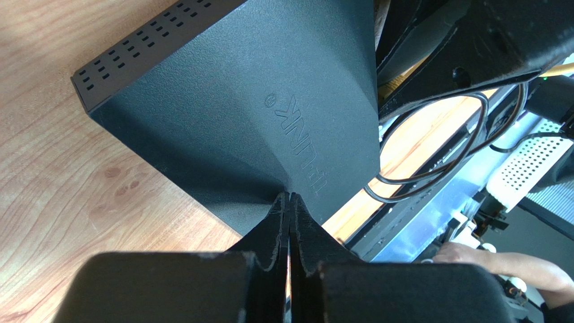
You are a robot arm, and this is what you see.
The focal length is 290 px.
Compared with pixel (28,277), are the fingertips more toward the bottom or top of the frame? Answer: Top.
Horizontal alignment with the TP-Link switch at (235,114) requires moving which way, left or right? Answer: Left.
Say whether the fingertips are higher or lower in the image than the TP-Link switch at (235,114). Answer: Lower.
